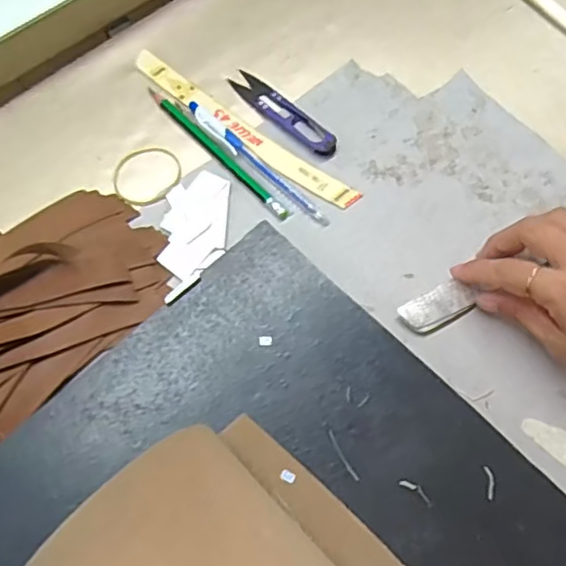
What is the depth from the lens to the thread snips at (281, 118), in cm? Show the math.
Opposite edges: (228, 78), (332, 155)
Actual span across the view ≈ 9.7 cm
Span in pixels = √((332 − 228)² + (155 − 78)²) = 129 px
Focal length ≈ 600 px
Distance from the camera = focal length × actual span ÷ span in pixels = 600 × 9.7 ÷ 129 = 45.1 cm
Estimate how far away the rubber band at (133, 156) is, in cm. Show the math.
Opposite edges: (112, 175), (182, 175)
Actual span across the view ≈ 5.0 cm
Span in pixels = 182 − 112 = 70 px
Distance from the camera = focal length × actual span ÷ span in pixels = 600 × 5.0 ÷ 70 = 42.9 cm
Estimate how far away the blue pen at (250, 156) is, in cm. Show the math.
Opposite edges: (188, 104), (328, 223)
Actual span across the view ≈ 13.3 cm
Span in pixels = √((328 − 188)² + (223 − 104)²) = 184 px
Distance from the camera = focal length × actual span ÷ span in pixels = 600 × 13.3 ÷ 184 = 43.4 cm
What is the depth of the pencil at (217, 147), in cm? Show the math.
Opposite edges: (150, 88), (287, 217)
Actual span across the view ≈ 13.8 cm
Span in pixels = √((287 − 150)² + (217 − 88)²) = 188 px
Distance from the camera = focal length × actual span ÷ span in pixels = 600 × 13.8 ÷ 188 = 44.0 cm
